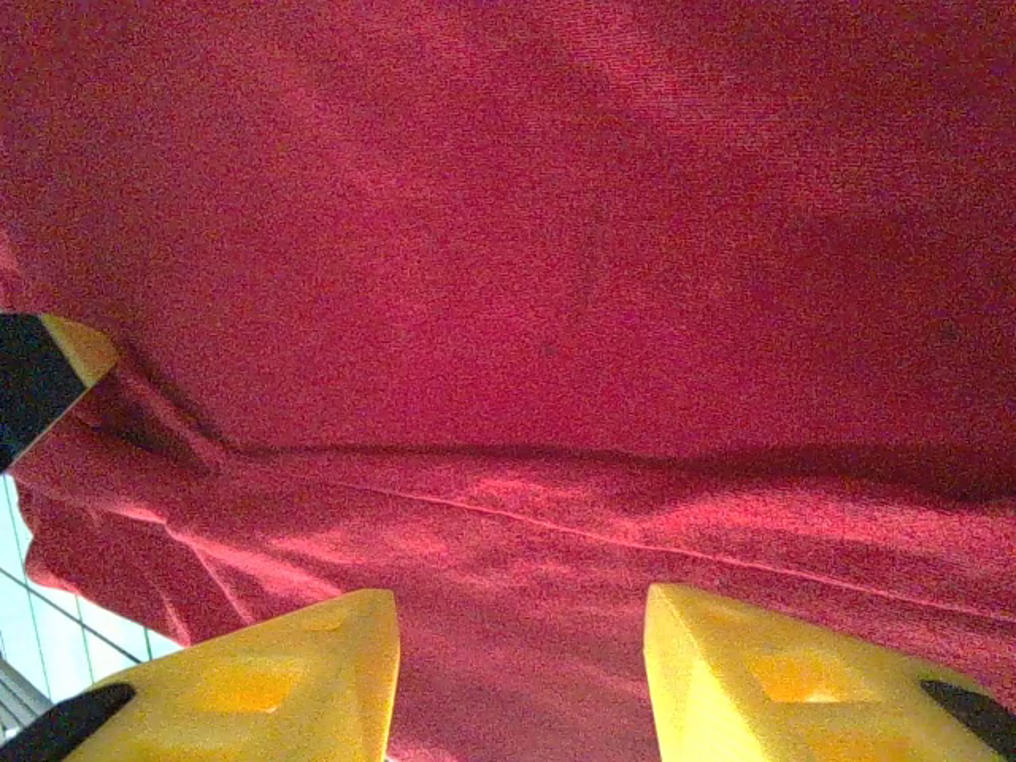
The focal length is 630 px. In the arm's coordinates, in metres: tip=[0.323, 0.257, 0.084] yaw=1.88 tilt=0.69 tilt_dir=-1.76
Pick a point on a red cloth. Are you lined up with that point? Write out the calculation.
Red cloth: at (516, 313)
Where the gripper would land if lowered straight down: (683, 500)
Gap right in the picture ≈ -0.047 m
Gap up in the picture ≈ 0.042 m
Picture right, in the arm's axes = (cos(yaw), sin(yaw)) = (cos(1.88), sin(1.88)) = (-0.304, 0.953)
Picture up, in the arm's axes = (-sin(yaw), cos(yaw)) = (-0.953, -0.304)
Move = gap right × picture right + gap up × picture up = -0.047 × (-0.304, 0.953) + 0.042 × (-0.953, -0.304) = (-0.026, -0.058) m
Goal = tip + move = (0.323, 0.257) + (-0.026, -0.058) = (0.297, 0.199) m
Length of the move = √((-0.026)² + (-0.058)²) = 0.064 m
Lined up (within 0.02 m)? 0.064 ≥ 0.02, so no
